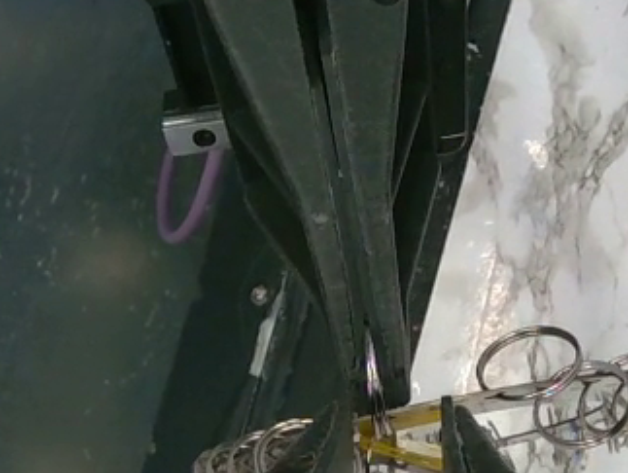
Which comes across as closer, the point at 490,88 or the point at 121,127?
the point at 490,88

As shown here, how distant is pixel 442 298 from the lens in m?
0.439

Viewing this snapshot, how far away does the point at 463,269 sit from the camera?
43.9cm

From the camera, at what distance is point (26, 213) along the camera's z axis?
1.928 feet

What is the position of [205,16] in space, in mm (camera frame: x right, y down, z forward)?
(-22, -46, 173)

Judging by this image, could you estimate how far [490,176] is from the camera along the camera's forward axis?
448 mm

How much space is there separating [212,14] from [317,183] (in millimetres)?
36

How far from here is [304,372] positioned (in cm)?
46.1

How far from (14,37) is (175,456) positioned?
1.175 ft

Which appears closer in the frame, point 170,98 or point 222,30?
point 222,30

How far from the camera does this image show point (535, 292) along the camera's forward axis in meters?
0.417

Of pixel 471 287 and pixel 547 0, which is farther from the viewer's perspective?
pixel 547 0

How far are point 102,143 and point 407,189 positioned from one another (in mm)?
424

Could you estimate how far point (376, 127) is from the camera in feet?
0.487

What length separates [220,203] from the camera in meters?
0.519

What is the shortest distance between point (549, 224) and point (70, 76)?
1.227 ft

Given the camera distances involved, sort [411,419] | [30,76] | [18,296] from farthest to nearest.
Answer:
[30,76] → [18,296] → [411,419]

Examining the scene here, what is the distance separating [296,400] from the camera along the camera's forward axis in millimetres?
459

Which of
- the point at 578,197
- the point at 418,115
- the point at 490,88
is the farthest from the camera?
the point at 490,88

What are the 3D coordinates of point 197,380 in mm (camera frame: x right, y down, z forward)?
(-73, 91, 489)

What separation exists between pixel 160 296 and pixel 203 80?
329 millimetres

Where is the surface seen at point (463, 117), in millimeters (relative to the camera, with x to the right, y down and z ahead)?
(40, -31, 204)

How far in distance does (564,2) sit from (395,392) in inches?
15.00
